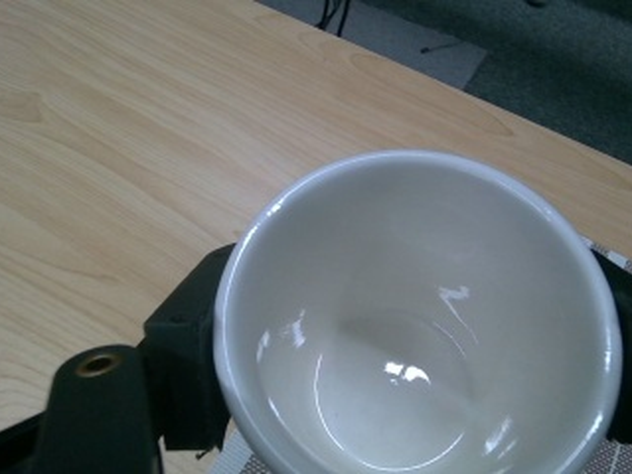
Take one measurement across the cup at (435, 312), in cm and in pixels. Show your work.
True span: about 6.7 cm
Endpoints: (216, 312), (615, 312)
Span in the image = 615 - 216 = 399 px
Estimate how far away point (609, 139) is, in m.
1.137
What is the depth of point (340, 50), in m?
0.338
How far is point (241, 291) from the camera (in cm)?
7.6
